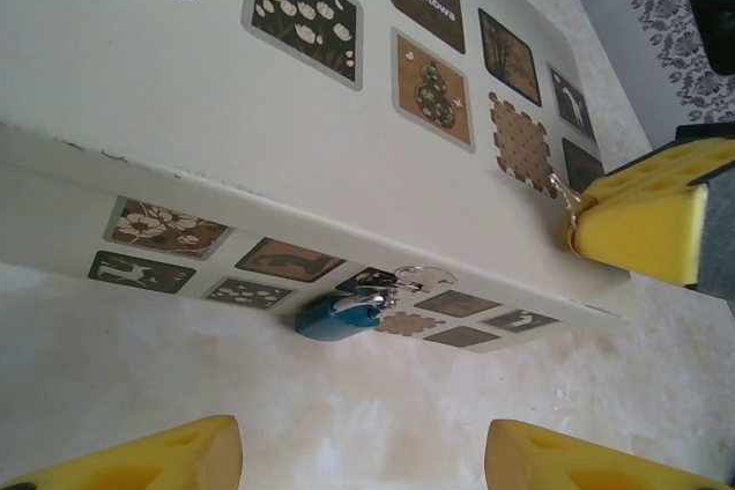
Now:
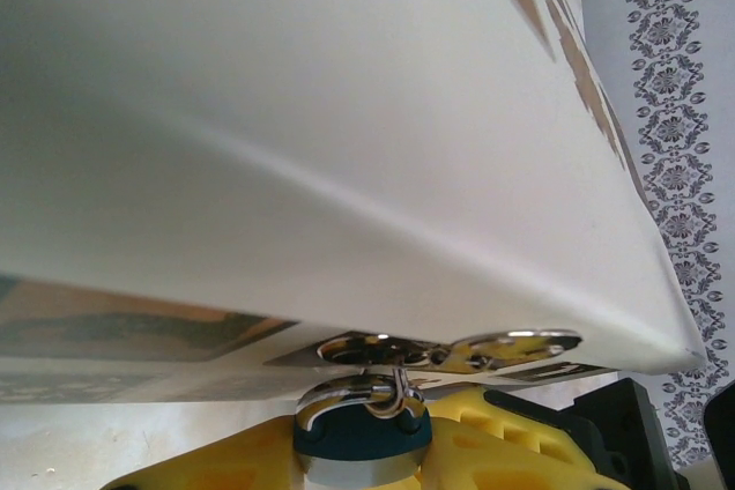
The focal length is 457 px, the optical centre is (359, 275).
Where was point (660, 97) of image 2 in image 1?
[687, 59]
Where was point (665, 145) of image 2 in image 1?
[707, 98]
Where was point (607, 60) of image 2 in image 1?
[624, 46]
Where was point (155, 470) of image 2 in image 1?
on the gripper
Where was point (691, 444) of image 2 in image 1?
out of view
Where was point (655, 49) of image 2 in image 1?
[667, 21]
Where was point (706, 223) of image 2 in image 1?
out of view
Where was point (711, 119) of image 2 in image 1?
out of view
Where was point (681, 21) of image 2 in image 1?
out of view
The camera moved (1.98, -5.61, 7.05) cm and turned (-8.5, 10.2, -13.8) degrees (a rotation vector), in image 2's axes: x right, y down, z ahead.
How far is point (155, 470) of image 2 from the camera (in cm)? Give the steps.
Match in image 1: it moves with the camera, so can't triangulate
Depth by eye ≈ 6.8 cm
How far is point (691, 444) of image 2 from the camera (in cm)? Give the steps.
Match in image 1: out of view, so can't triangulate
Depth by eye ≈ 57.6 cm
